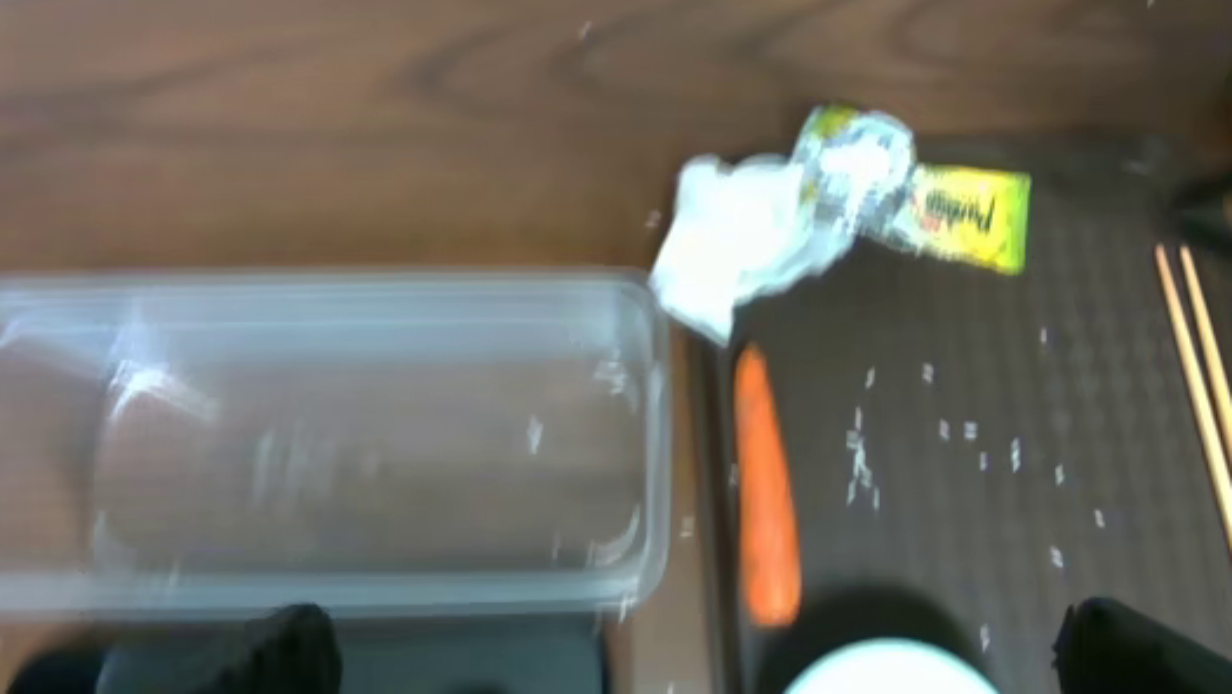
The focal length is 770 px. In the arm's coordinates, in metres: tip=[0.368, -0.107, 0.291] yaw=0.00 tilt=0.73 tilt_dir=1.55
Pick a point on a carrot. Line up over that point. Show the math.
Carrot: pixel (767, 509)
Where the gripper would land: (686, 596)
Offset right in the image ≈ 0.039 m
Offset up in the image ≈ 0.042 m
Image right, in the arm's axes = (cos(yaw), sin(yaw)) = (cos(0.00), sin(0.00)) = (1.000, 0.000)
Image up, in the arm's axes = (-sin(yaw), cos(yaw)) = (0.000, 1.000)
Move = offset right · image right + offset up · image up = 0.039 · (1.000, 0.000) + 0.042 · (0.000, 1.000) = (0.039, 0.042) m
Target = tip + move = (0.368, -0.107) + (0.039, 0.042) = (0.407, -0.065) m
Length of the move = √(0.039² + 0.042²) = 0.057 m
Already lined up (within 0.02 m)? 0.057 ≥ 0.02, so no
